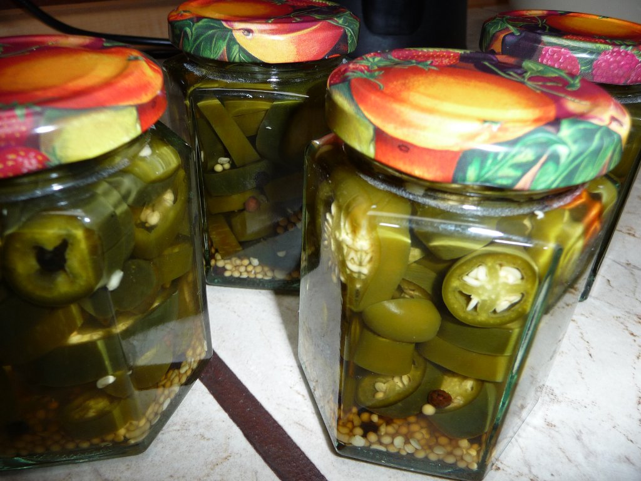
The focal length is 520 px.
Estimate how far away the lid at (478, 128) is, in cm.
11.4
